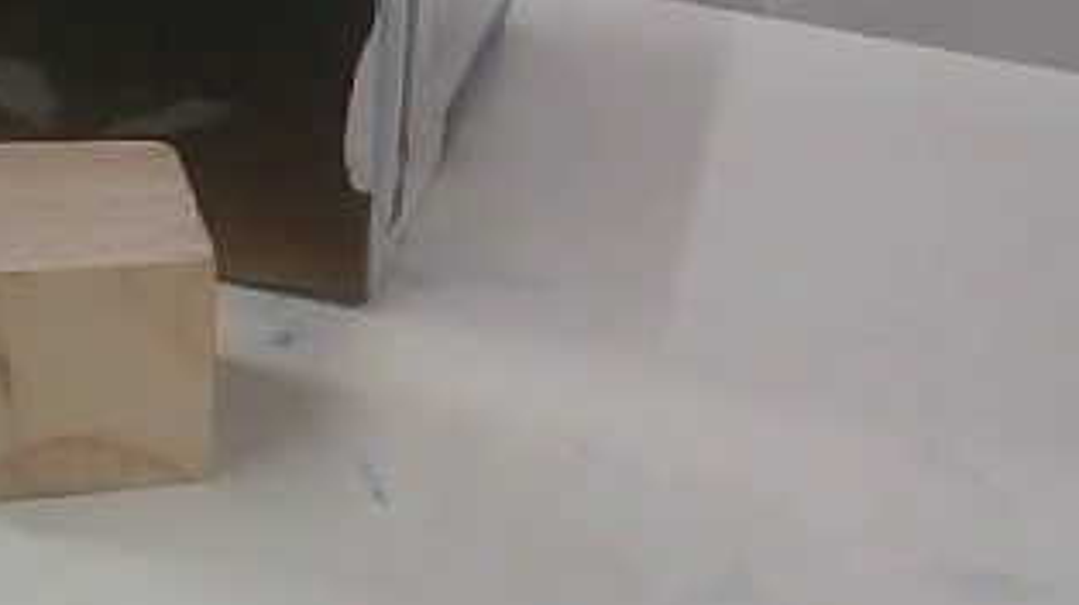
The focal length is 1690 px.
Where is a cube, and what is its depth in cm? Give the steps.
Pixel: (70, 283)
Edge pixels: (57, 145), (88, 491)
Span in pixels = sqrt((88 - 57)^2 + (491 - 145)^2) = 347 px
Physical span: about 8.1 cm
Depth = focal length * physical span / span in pixels = 1690 * 8.1 / 347 = 39.4 cm
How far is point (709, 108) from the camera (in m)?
0.618
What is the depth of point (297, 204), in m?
0.511
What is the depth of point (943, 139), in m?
0.620
